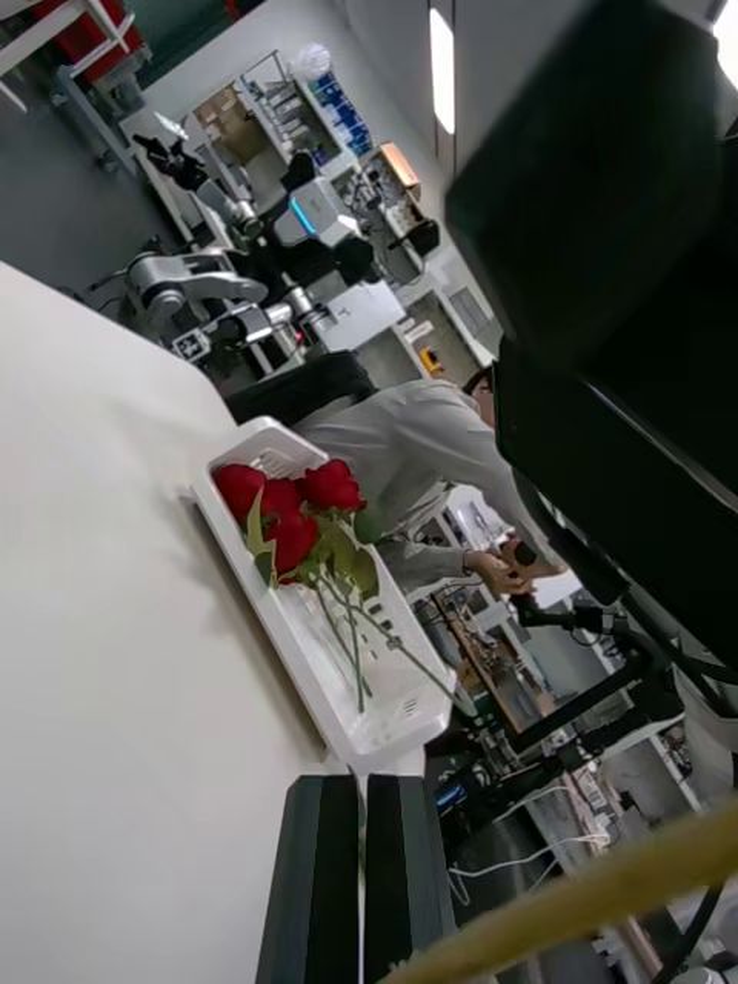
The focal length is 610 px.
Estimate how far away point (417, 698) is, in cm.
72.4
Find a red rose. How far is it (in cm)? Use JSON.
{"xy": [292, 538], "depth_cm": 68.5}
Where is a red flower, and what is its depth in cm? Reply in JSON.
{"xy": [331, 483], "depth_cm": 77.7}
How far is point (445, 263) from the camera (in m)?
5.952
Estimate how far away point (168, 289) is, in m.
1.945
